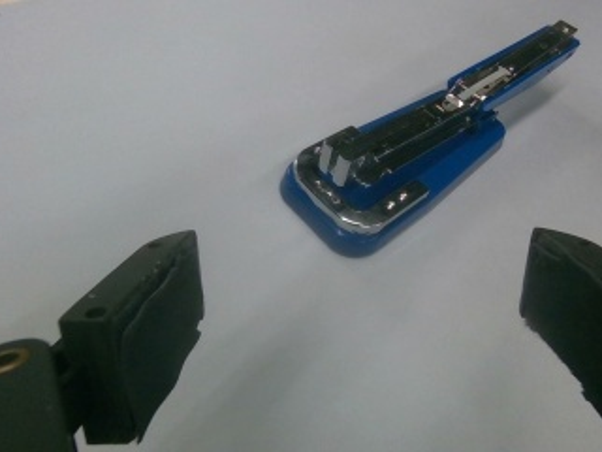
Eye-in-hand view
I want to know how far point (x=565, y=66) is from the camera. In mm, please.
300mm
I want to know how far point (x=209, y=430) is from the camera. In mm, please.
137mm
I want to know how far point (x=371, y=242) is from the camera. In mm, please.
177mm
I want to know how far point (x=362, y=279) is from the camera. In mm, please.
175mm
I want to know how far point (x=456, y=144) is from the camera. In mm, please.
214mm
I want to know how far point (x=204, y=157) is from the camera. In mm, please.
206mm
